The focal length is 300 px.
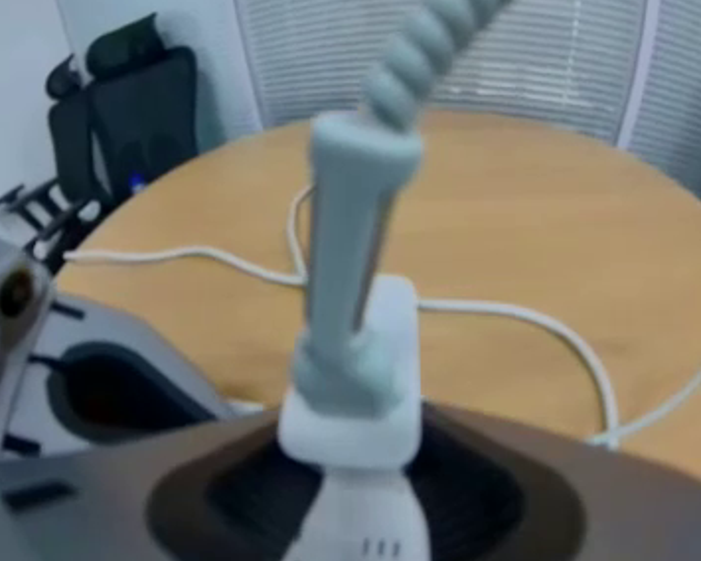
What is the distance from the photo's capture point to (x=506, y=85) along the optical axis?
58.4 cm

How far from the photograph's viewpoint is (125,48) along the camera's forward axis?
710 millimetres

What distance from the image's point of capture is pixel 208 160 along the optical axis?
1.838 ft

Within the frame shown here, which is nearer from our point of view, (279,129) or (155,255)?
(155,255)

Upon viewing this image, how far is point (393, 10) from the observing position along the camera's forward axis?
0.550 metres

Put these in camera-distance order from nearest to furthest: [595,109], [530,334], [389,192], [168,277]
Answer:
[389,192] → [530,334] → [168,277] → [595,109]

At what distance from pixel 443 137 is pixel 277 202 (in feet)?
1.118

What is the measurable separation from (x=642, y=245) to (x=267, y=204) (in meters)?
0.454

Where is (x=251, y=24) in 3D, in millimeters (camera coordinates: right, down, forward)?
(-296, -734, 672)

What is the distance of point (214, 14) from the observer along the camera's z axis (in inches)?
26.61

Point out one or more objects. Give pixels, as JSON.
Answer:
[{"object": "charger", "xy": [358, 366]}]

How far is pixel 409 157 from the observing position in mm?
59

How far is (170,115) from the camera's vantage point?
2.776 ft

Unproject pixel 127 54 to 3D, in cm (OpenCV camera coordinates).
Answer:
(-78.0, -75.9, 72.7)

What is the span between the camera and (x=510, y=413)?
0.158 metres

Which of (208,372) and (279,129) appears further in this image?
(279,129)

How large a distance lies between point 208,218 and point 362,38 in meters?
0.629

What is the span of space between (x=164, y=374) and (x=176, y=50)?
1.124m
